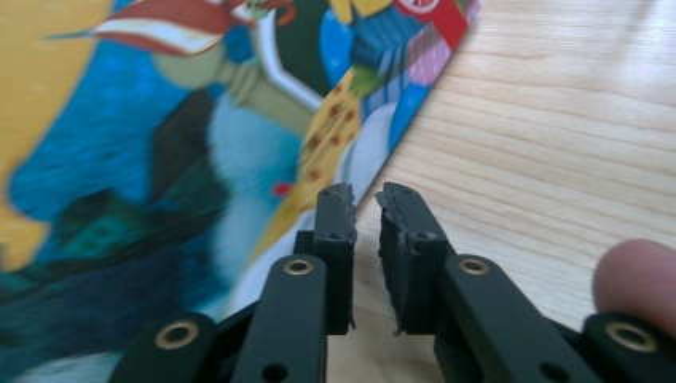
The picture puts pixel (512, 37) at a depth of 14.6 centimeters.
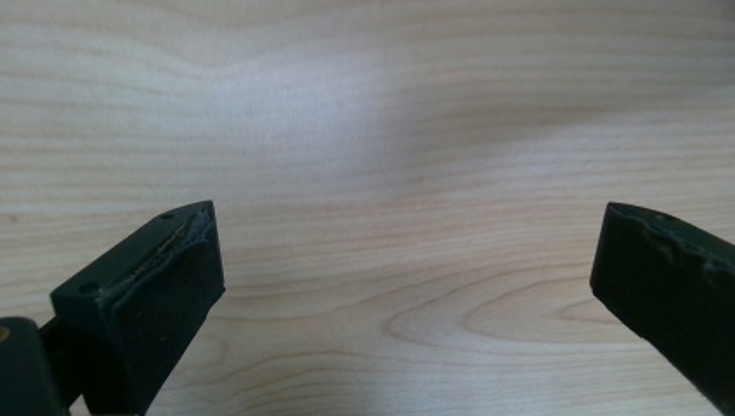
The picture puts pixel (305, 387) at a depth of 12.7 centimeters.
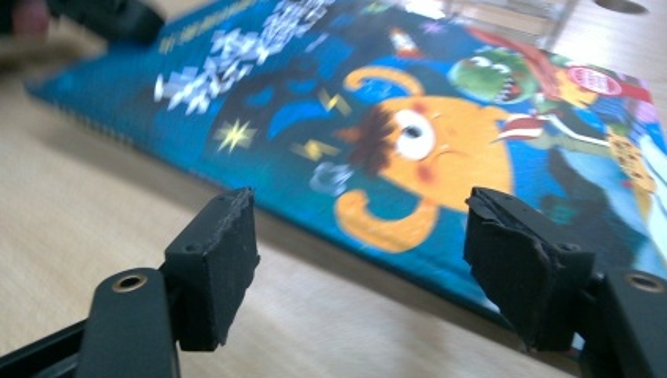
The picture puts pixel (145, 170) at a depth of 15.7 centimeters.
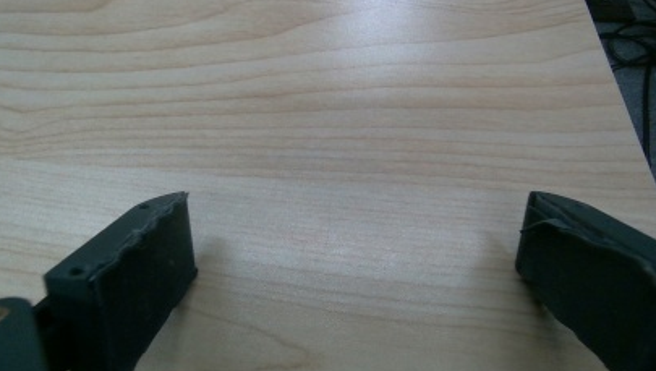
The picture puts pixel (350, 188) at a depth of 10.9 centimeters.
